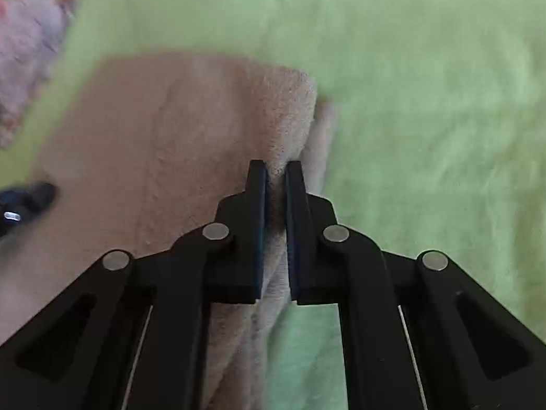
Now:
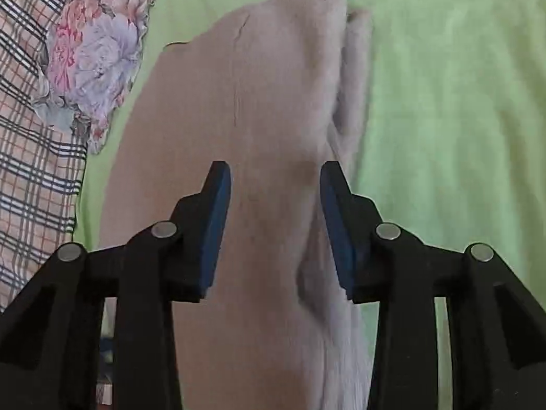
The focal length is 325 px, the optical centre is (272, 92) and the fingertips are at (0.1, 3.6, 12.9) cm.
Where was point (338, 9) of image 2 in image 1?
[304, 108]
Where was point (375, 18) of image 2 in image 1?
[341, 115]
